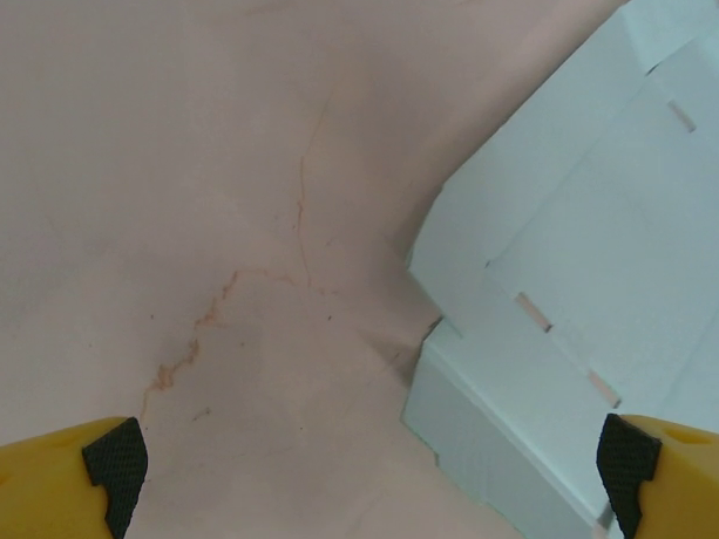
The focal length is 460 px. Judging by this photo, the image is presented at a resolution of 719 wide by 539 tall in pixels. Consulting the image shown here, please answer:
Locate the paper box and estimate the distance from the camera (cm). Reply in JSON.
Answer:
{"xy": [598, 281], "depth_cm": 20.0}

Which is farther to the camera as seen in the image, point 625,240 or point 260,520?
point 625,240

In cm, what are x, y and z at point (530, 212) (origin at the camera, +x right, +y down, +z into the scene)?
(7.3, -2.4, 19.6)

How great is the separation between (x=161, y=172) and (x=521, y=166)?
0.474 feet

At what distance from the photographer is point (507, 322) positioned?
0.18m

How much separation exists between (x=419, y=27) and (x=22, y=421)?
202 mm

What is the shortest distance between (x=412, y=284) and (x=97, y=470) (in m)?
0.12

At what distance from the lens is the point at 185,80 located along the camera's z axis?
16.3 cm

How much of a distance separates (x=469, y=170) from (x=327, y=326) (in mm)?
88

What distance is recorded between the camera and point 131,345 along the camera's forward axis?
0.470 ft

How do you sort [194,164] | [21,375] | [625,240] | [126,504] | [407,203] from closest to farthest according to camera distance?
[126,504], [21,375], [194,164], [407,203], [625,240]

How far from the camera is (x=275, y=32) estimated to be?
17.7cm

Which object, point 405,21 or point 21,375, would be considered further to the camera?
point 405,21

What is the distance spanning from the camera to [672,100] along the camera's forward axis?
236 mm

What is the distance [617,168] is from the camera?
21.6 cm

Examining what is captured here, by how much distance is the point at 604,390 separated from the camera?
0.19 metres

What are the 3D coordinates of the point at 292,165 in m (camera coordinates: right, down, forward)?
(-0.024, -0.038, 0.169)

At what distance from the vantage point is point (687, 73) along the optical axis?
0.24 metres
